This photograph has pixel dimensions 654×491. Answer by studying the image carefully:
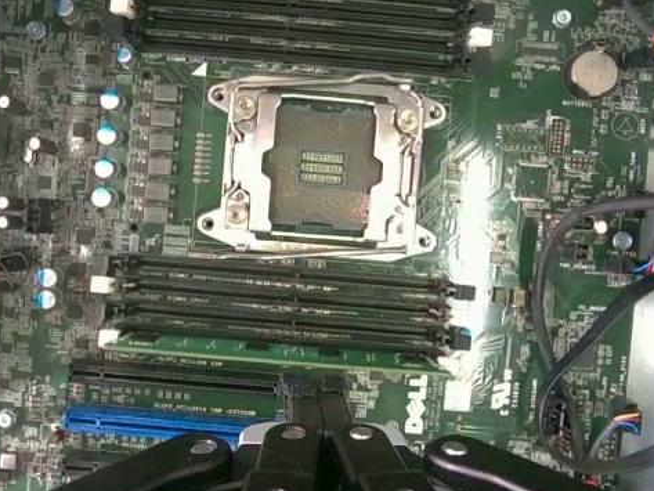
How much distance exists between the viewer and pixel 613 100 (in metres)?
0.245

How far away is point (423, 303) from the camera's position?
0.241m

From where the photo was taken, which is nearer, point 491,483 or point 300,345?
point 491,483

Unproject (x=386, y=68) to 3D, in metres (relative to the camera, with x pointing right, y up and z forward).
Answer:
(0.026, 0.076, 0.234)

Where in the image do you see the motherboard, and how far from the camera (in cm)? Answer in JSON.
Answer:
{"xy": [501, 206], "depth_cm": 24.4}

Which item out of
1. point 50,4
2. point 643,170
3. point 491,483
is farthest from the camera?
point 643,170

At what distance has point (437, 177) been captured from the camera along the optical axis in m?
0.241

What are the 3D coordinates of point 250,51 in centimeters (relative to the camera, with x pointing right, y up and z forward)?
(-3.3, 8.4, 23.1)

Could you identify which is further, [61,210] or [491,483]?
[61,210]

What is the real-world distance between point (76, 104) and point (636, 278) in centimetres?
25.9

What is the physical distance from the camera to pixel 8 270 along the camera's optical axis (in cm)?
21.7

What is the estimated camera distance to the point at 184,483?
0.299 ft

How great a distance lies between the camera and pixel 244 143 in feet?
0.758

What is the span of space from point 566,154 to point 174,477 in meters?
0.217

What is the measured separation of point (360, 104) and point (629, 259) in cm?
13.6

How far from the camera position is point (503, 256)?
245mm

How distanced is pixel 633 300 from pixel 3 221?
0.271 meters

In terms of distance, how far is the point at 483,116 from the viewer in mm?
241
